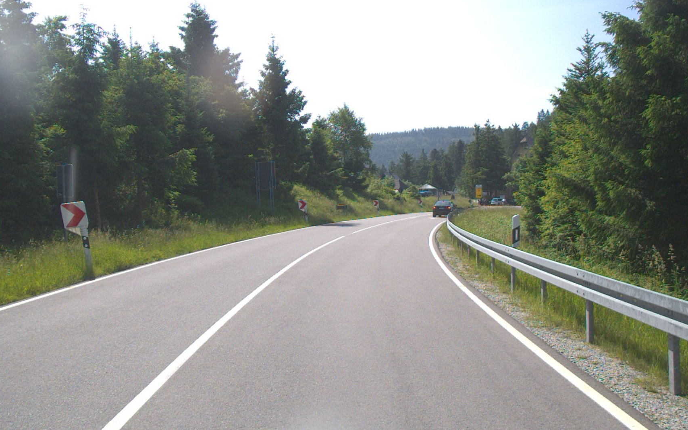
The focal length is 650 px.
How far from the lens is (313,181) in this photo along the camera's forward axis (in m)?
61.3

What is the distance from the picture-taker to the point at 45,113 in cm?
2712

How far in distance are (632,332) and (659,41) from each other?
12.5 metres

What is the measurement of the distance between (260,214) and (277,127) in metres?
10.3

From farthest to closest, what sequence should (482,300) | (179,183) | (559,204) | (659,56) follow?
1. (179,183)
2. (559,204)
3. (659,56)
4. (482,300)

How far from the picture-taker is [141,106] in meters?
29.7

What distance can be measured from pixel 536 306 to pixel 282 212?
32797 mm

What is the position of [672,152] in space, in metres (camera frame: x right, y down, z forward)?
(9.19, -1.66, 18.23)

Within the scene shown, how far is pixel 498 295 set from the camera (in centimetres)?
1136

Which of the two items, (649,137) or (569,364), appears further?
(649,137)

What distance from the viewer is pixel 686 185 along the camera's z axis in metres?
18.9

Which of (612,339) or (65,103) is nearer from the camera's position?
(612,339)

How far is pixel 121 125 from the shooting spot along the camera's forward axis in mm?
29116

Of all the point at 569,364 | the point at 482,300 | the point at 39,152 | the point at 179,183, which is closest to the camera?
the point at 569,364

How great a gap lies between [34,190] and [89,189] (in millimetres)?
2228

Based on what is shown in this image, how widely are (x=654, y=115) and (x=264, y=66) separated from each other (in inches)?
1353

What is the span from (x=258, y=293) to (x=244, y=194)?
3208 cm

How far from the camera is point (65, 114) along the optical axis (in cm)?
2479

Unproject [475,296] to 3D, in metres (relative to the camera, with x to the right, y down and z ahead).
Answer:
(2.20, 1.29, 10.95)

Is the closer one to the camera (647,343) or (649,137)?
(647,343)

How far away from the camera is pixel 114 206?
33.0 m

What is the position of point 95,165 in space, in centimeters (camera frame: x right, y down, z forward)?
(-1002, -191, 2610)

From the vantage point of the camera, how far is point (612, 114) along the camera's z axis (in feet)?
67.4
